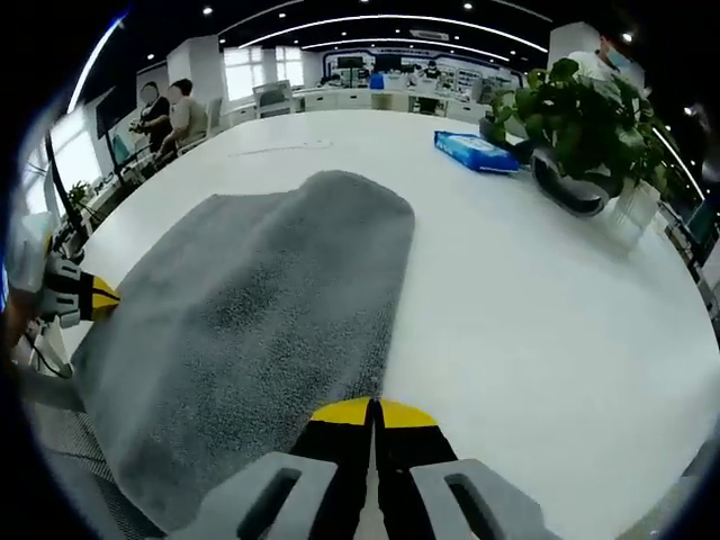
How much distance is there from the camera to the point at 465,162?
0.362 m

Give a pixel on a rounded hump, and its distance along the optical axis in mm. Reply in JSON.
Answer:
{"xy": [360, 204], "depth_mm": 226}

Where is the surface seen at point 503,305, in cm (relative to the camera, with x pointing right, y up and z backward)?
(10.8, -1.6, -16.9)

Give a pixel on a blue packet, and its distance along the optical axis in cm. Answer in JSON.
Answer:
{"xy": [478, 150], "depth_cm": 34.2}

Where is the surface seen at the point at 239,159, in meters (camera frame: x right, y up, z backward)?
(-0.301, 0.292, -0.431)

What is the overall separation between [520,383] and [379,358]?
3.90 inches

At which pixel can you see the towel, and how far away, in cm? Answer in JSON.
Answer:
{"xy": [246, 325], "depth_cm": 14.0}

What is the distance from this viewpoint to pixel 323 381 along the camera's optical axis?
0.120 m

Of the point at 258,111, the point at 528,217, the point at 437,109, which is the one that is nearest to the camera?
the point at 528,217

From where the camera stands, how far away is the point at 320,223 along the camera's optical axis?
0.206 meters

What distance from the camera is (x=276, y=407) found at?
0.108 m

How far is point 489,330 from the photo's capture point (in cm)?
15.5

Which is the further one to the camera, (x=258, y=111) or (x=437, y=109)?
(x=437, y=109)

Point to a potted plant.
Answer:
(574, 125)

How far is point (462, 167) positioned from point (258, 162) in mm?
392

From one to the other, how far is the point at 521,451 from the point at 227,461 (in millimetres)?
171

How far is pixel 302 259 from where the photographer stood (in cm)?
18.2

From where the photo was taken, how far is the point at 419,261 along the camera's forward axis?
20.0cm

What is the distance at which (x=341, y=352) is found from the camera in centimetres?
13.3

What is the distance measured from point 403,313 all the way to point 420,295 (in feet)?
0.071

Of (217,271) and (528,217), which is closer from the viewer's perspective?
(217,271)
